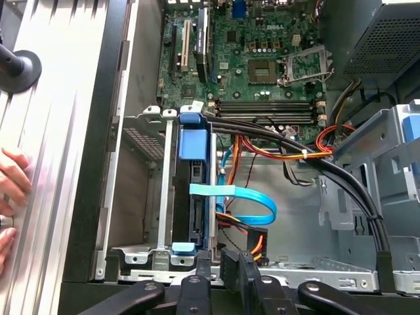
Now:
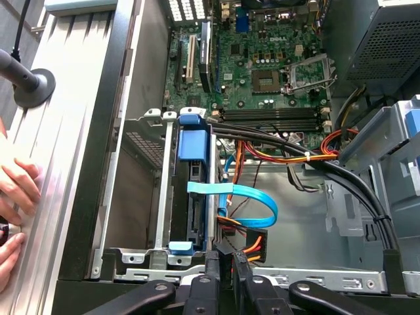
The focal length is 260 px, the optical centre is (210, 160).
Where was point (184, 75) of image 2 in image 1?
[179, 63]
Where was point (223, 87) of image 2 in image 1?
[219, 77]
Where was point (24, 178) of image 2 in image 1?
[14, 169]
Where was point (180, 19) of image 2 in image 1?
[174, 2]
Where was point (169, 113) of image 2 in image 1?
[169, 111]
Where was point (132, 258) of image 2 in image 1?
[135, 259]
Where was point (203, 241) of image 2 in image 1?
[203, 240]
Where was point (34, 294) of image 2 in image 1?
[30, 284]
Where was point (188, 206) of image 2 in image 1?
[190, 207]
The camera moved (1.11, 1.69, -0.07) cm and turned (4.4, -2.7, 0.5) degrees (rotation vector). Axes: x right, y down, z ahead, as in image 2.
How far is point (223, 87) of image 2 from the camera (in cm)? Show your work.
Same point in image 1: (219, 77)
Lens distortion: small
Without the rotation = (219, 77) rotated by (-4.4, 2.7, -0.5) degrees = (230, 98)
Disparity in y = 98 − 87 = 11 px
Pixels from centre = 98 − 160 = -62 px
Depth = (focal length × move down − pixels from centre × move ahead) / disparity = (260 × 1.69 − (-62) × (-0.07)) / 11 = (439.4 − 4.34) / 11 = 435.06 / 11 = 39.6 cm
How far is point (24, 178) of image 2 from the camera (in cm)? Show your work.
Same point in image 1: (14, 169)
Lens distortion: small
Without the rotation = (14, 169) rotated by (-4.4, 2.7, -0.5) degrees = (32, 190)
Disparity in y = 190 − 178 = 12 px
Pixels from centre = 190 − 160 = 30 px
Depth = (focal length × move down − pixels from centre × move ahead) / disparity = (260 × 1.69 − 30 × (-0.07)) / 12 = (439.4 − (-2.1)) / 12 = 441.5 / 12 = 36.8 cm
